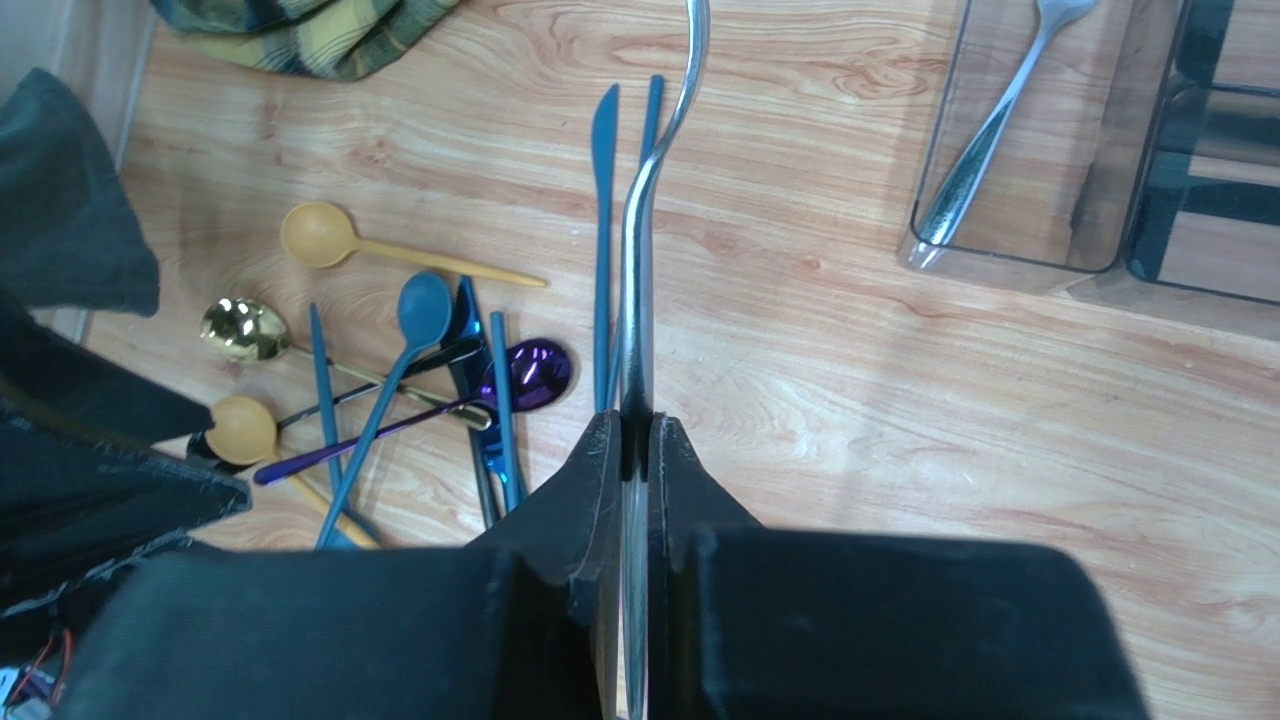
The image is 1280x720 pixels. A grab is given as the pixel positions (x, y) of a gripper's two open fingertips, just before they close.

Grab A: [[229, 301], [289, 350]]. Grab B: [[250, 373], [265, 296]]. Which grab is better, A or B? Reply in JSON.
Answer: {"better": "B", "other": "blocked"}

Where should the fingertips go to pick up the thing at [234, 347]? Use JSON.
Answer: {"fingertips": [[248, 380], [262, 288]]}

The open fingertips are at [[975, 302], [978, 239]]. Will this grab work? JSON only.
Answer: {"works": true}

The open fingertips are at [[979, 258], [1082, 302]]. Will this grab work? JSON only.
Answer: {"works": false, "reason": "too_narrow"}

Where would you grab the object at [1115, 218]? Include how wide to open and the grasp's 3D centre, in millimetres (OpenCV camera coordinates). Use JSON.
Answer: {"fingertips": [[1069, 213], [1199, 329]], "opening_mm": 69, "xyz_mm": [214, -37, 272]}

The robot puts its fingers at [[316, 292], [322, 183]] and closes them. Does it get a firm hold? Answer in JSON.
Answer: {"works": true}

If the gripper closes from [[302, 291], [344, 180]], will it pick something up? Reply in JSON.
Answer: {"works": true}

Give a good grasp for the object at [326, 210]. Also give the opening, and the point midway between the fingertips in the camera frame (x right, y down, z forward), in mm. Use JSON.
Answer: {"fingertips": [[309, 281], [340, 191]], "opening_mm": 61, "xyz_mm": [-195, -77, 409]}

